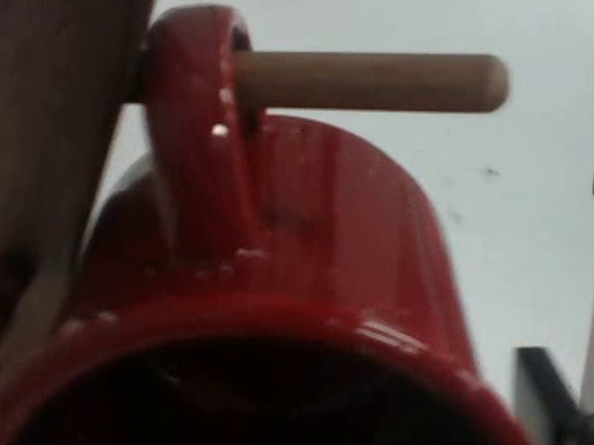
Of the point at x=65, y=26 and the point at x=493, y=379, the one farther from the camera is the point at x=493, y=379.
The distance of the point at x=105, y=29 from the point at x=493, y=379 is about 38 centimeters.
How much farther the point at x=556, y=263 is than the point at x=0, y=22 from the camera: 38 centimeters.
